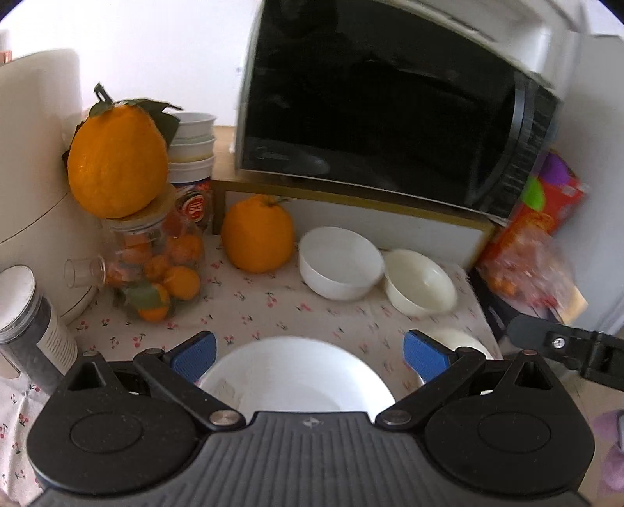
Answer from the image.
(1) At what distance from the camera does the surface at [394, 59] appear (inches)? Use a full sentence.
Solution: From the viewpoint of this photo, the surface at [394, 59] is 10.1 in away.
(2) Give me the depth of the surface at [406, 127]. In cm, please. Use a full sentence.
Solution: Seen from the camera, the surface at [406, 127] lies at a depth of 31.7 cm.
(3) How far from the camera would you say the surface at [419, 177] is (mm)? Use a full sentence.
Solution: In this image, the depth of the surface at [419, 177] is roughly 363 mm.
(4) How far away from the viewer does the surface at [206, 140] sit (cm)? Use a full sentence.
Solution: The surface at [206, 140] is at a depth of 30.8 cm.
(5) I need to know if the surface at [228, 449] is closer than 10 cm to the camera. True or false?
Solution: True.
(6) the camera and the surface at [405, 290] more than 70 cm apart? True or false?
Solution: False.
